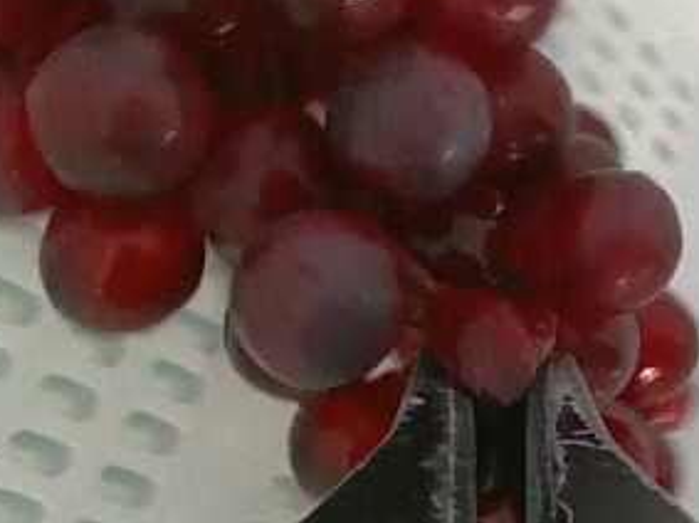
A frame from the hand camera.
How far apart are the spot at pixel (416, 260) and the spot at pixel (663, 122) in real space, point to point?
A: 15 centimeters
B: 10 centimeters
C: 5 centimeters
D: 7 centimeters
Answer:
A
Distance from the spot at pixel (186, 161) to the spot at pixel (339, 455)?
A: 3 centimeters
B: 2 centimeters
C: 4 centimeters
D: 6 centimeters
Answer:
C
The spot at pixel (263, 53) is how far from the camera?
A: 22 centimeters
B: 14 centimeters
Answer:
B
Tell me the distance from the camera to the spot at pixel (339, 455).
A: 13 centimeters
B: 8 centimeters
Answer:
A
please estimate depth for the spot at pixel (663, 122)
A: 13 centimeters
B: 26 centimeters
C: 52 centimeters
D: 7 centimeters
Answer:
B
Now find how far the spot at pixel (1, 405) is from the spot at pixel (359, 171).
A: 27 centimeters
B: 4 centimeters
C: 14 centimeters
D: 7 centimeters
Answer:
D
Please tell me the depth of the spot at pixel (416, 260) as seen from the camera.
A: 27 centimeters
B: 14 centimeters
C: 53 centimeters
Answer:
B
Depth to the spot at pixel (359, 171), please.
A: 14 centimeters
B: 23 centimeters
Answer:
A
